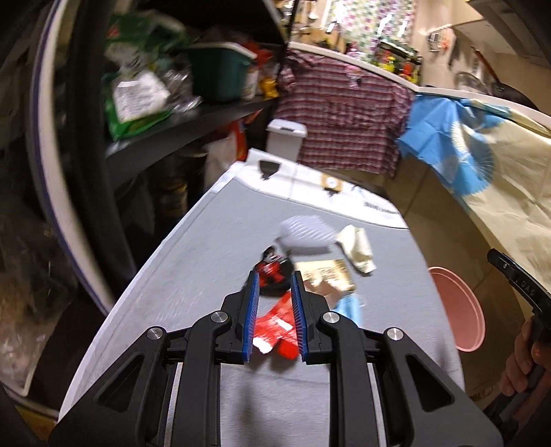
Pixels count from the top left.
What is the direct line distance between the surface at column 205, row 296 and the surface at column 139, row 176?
346 mm.
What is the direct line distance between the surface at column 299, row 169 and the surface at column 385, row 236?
263 mm.
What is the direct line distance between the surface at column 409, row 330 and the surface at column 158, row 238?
573 mm.
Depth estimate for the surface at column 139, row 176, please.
406 mm.
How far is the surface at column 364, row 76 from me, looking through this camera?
904 mm.
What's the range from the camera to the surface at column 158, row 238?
492 mm.
